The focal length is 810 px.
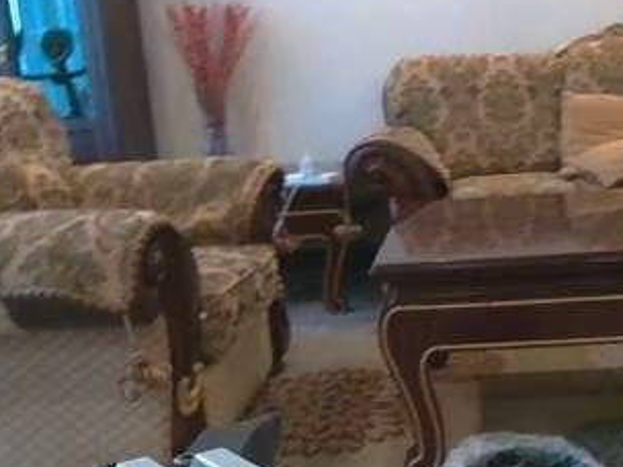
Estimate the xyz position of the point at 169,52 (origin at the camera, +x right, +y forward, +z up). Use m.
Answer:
(-0.647, 3.908, 0.844)

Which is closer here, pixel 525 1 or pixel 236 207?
pixel 236 207

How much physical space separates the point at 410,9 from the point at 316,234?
1.26 metres

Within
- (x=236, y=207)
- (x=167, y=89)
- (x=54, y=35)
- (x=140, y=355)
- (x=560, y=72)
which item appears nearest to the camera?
(x=140, y=355)

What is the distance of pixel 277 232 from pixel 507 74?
1.36 meters

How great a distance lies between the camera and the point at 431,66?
3.44 m

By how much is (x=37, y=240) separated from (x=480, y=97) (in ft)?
7.50

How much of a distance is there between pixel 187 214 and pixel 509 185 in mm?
1375

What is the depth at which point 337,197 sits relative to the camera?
3.05 metres

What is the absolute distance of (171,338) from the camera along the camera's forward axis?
5.646 feet

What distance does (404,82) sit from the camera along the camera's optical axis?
3.45 meters

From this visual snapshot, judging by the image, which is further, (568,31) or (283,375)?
(568,31)

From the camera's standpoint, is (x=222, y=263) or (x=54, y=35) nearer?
(x=222, y=263)

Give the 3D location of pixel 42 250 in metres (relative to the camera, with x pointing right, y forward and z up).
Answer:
(-0.472, 1.520, -0.032)

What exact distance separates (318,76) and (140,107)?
82.8 cm

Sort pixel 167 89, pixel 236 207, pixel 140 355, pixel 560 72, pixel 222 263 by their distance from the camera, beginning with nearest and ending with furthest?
1. pixel 140 355
2. pixel 222 263
3. pixel 236 207
4. pixel 560 72
5. pixel 167 89

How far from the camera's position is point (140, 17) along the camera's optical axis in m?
3.91

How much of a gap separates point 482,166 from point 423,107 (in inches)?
14.16

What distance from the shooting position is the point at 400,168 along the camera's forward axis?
289.1cm

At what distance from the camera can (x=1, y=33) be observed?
3.60m

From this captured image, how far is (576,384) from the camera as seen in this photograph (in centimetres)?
222.5

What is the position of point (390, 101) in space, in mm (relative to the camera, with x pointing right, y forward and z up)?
(350, 3494, 570)

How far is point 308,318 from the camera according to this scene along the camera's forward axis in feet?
10.33
